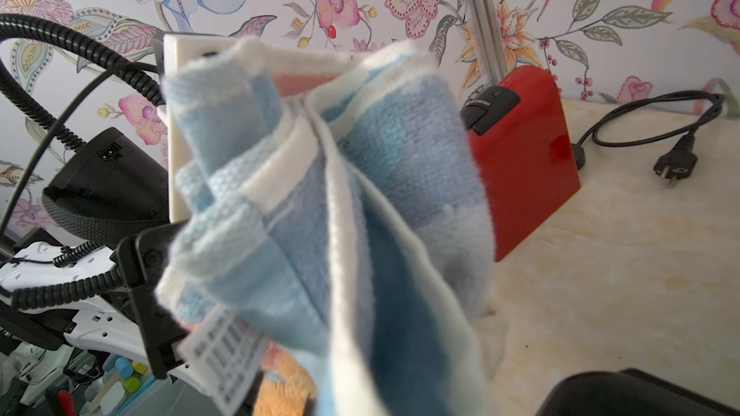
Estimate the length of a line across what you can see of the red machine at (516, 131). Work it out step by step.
Real size ≈ 21.1 cm
Endpoints: (504, 78), (538, 225)
Apparent size = √((538 - 504)² + (225 - 78)²) = 151 px
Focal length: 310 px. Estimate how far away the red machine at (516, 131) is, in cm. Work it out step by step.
Depth = focal length × real size / apparent size = 310 × 21.1 / 151 = 43.3 cm
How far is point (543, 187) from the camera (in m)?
0.461
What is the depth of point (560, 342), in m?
0.372
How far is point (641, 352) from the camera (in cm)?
32.7
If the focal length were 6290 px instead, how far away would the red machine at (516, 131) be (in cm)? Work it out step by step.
Depth = focal length × real size / apparent size = 6290 × 21.1 / 151 = 878.9 cm
